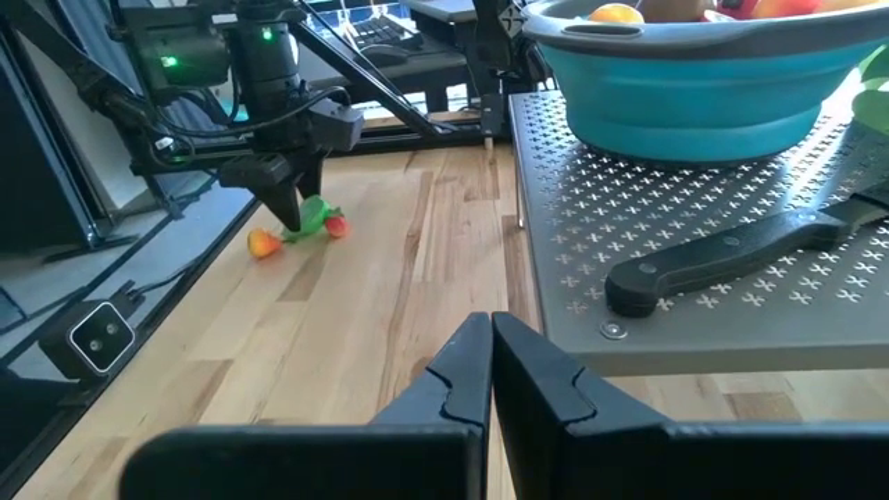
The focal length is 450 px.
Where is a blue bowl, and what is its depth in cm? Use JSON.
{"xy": [696, 92], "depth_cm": 20.3}
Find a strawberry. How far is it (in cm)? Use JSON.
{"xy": [264, 243], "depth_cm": 47.8}
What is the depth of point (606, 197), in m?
0.23
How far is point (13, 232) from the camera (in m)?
2.21
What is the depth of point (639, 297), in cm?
15.4
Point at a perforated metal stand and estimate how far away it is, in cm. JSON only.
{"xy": [795, 318], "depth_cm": 15.1}
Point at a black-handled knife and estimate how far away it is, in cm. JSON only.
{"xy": [720, 257], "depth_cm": 16.4}
